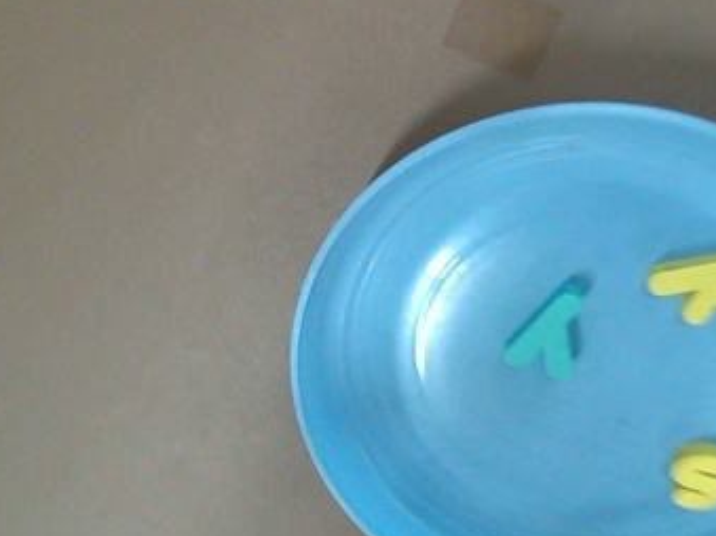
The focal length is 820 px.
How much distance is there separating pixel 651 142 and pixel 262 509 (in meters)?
0.218

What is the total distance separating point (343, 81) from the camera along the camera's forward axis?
263 millimetres

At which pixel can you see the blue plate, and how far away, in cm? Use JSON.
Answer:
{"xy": [404, 492], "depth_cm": 30.2}

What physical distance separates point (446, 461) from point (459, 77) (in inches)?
5.49

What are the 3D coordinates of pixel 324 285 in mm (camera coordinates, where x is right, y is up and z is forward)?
(-10, -6, 270)

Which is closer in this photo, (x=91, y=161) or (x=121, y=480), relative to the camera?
(x=91, y=161)

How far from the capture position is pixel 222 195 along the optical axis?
0.291 m

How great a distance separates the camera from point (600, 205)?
0.249 meters

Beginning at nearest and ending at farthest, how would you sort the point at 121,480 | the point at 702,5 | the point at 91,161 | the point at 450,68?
1. the point at 702,5
2. the point at 450,68
3. the point at 91,161
4. the point at 121,480

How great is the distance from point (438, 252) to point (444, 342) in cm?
3.5

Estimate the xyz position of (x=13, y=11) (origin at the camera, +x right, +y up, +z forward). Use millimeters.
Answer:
(-111, 84, 283)

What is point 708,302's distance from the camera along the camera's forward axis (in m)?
0.249

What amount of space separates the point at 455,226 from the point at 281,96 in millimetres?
70

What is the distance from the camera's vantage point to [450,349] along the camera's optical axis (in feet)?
0.930

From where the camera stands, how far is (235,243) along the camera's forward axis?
0.297 meters

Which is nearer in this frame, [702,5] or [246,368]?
[702,5]

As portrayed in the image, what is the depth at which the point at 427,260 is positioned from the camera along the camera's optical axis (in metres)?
0.270

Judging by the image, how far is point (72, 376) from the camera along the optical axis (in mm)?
340
